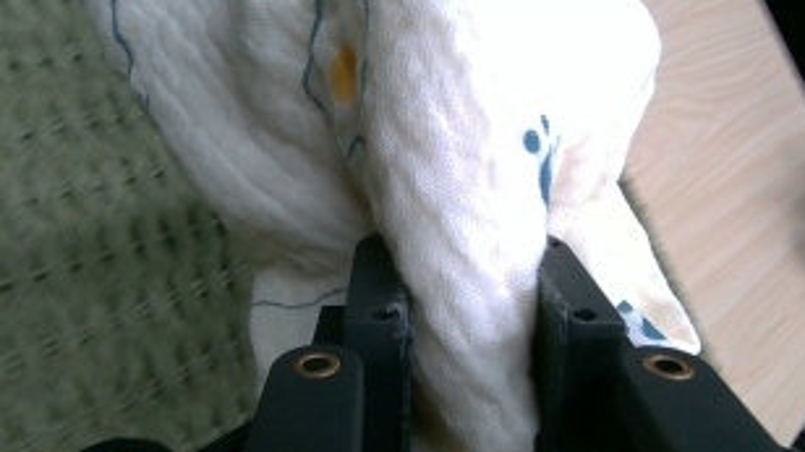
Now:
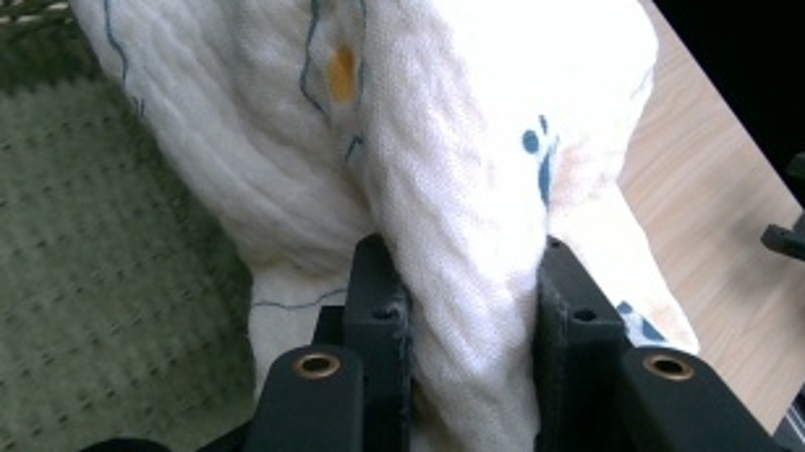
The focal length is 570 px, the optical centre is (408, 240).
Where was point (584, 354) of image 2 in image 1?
on the gripper
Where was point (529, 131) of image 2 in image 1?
moved
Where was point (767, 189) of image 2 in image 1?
out of view
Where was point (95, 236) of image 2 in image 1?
hidden
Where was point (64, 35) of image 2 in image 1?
out of view
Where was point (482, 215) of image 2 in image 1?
moved
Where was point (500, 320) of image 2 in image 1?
moved
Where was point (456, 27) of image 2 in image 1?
moved
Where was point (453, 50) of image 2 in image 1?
moved
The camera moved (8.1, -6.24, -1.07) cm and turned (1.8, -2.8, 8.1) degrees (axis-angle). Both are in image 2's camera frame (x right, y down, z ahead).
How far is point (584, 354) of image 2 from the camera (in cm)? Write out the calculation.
In image 1: it moves with the camera, so can't triangulate
Depth ≈ 7.5 cm
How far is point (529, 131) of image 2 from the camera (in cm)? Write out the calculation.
In image 1: it moved, so can't triangulate
Depth ≈ 8.2 cm
